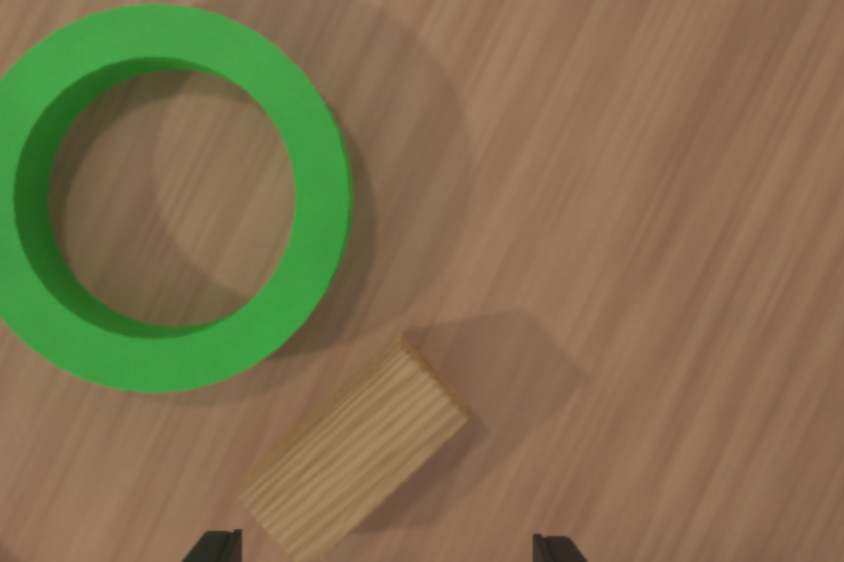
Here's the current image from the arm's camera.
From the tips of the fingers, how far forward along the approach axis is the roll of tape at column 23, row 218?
82 millimeters.
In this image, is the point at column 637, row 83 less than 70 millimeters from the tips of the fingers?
No.
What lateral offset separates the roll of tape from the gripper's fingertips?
101 millimeters left.
